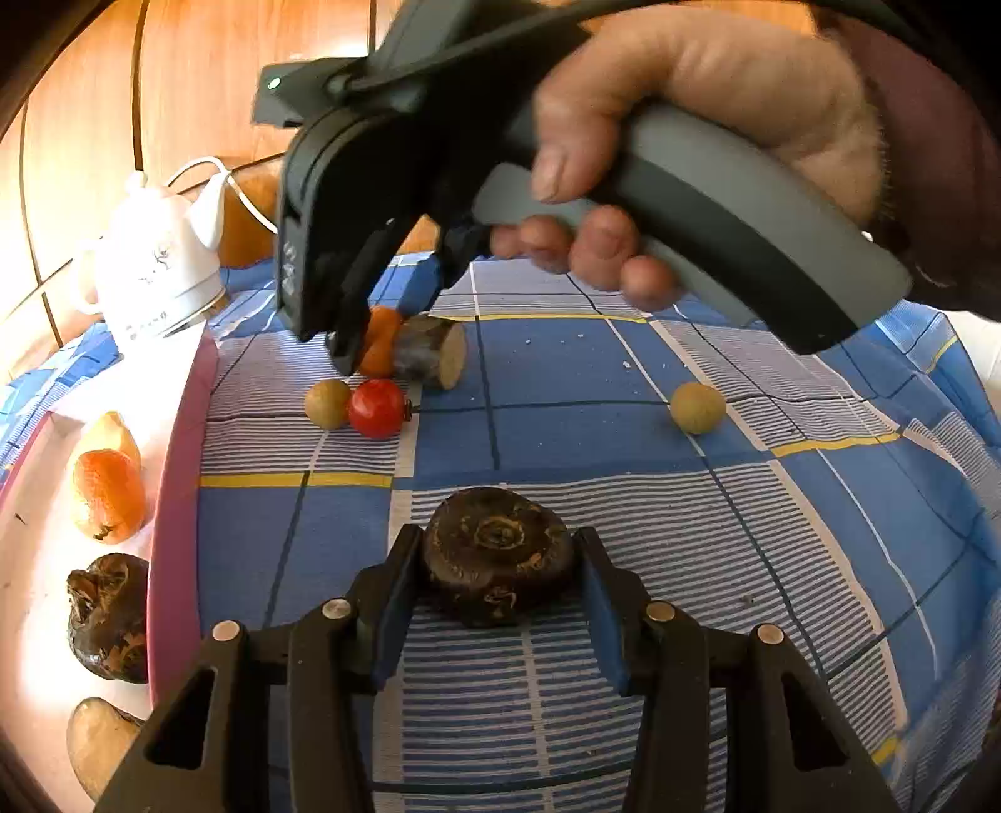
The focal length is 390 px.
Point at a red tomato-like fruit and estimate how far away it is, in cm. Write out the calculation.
Position in the image: (376, 402)
Endpoints: (376, 379), (376, 438)
Apparent size = 438 − 379 = 59 px
Real size ≈ 2.5 cm
Distance = focal length × real size / apparent size = 390 × 2.5 / 59 = 16.5 cm
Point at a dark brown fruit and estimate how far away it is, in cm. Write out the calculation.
Position in the image: (498, 554)
Endpoints: (430, 585), (560, 520)
Apparent size = √((560 − 430)² + (585 − 520)²) = 145 px
Real size ≈ 3.9 cm
Distance = focal length × real size / apparent size = 390 × 3.9 / 145 = 10.5 cm
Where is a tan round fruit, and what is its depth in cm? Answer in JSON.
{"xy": [696, 404], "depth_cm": 15.9}
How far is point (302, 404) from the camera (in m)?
0.180
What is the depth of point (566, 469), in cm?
15.1
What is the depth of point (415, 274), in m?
0.180
